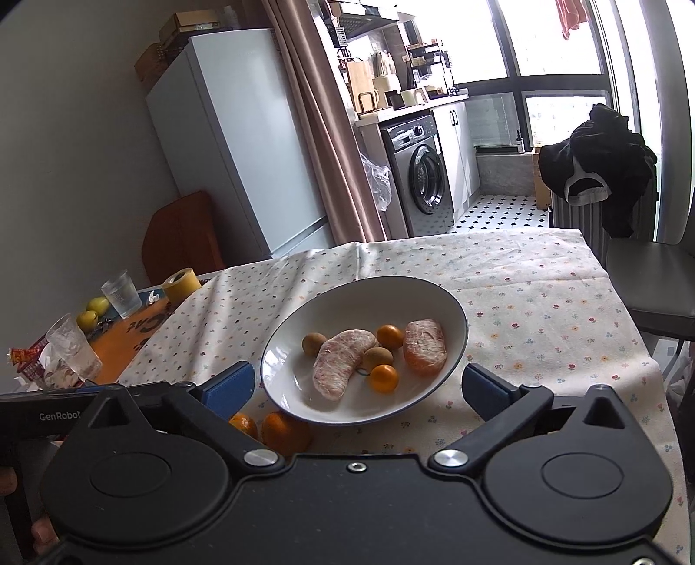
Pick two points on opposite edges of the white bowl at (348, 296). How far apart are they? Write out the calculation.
Real span: about 20.3 cm
Edges: (261, 381), (467, 322)
Apparent span = sqrt((467 - 261)^2 + (381 - 322)^2) = 214 px
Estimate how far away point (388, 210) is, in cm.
166.7
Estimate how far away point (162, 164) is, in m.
1.226
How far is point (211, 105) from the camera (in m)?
0.877
